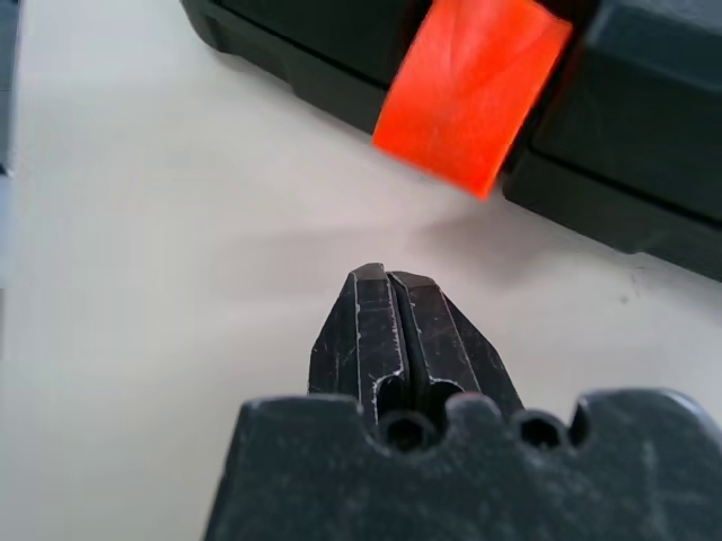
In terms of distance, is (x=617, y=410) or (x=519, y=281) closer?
(x=617, y=410)

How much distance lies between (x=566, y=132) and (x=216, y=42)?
11.8 centimetres

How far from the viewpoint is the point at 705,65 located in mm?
81

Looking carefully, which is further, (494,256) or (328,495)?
(494,256)

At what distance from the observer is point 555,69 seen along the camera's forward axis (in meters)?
0.10

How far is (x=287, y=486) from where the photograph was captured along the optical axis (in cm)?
4.3

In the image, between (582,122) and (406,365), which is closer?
(406,365)

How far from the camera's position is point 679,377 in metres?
0.11

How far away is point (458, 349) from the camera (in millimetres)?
67

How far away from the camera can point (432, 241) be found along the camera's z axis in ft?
0.41

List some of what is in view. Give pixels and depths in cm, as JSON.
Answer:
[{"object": "latch", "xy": [474, 90], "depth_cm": 8.4}]

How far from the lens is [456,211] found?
0.13 m

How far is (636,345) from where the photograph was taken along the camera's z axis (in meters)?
0.11

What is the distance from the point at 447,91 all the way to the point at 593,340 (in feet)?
0.24

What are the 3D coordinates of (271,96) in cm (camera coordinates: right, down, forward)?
(-3.0, -5.6, 14.9)

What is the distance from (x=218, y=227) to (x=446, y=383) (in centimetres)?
8.9

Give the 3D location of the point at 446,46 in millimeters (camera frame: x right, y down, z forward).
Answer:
(16, -41, 84)

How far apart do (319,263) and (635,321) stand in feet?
0.27
